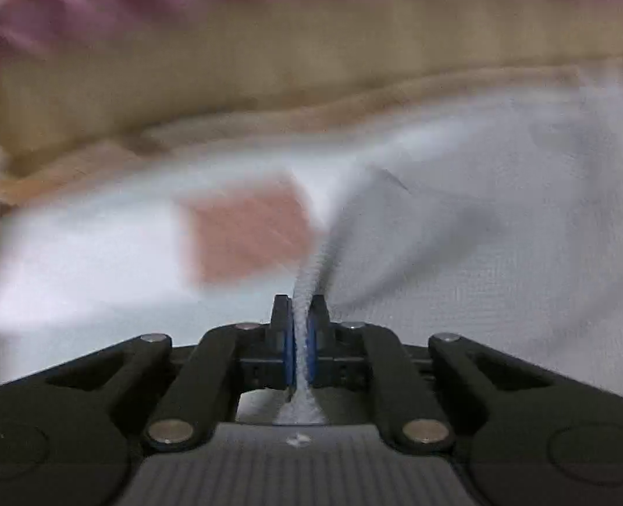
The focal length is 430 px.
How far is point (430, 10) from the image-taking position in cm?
26.4

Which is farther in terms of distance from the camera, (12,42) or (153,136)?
(153,136)

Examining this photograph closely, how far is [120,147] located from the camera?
302 millimetres

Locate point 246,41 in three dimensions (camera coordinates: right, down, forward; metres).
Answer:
(-0.042, -0.139, 0.260)

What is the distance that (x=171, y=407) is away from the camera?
0.067 m

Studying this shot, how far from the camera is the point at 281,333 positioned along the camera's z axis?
112 mm

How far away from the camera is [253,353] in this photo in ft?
0.331

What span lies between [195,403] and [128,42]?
0.251 m

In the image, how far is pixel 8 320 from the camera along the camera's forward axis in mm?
206

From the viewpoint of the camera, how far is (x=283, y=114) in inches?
12.34

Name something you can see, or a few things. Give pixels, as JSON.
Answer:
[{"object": "grey shirt", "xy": [552, 228]}]

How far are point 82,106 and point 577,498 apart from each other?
0.332 m

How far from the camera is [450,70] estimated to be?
0.309m

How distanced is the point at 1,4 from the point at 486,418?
32.0cm

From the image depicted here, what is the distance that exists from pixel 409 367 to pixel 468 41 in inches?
11.55

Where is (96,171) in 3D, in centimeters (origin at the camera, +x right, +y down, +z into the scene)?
(-15.9, -5.7, 28.9)

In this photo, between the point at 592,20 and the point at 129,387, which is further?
the point at 592,20

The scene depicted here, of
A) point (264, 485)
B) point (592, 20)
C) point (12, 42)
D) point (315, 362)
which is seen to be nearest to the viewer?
point (264, 485)
